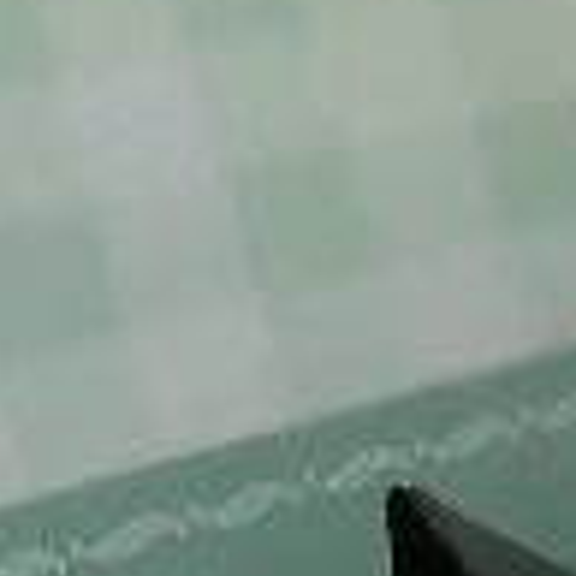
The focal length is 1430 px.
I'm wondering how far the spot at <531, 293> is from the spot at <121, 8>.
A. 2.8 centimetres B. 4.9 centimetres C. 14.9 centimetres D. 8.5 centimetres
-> C
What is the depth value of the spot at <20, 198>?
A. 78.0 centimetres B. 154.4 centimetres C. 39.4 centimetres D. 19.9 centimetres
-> C
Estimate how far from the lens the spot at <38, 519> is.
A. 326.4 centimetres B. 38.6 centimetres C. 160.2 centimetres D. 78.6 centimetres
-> B
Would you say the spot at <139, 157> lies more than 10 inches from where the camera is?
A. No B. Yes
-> B
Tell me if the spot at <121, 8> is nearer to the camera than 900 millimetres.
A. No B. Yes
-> B
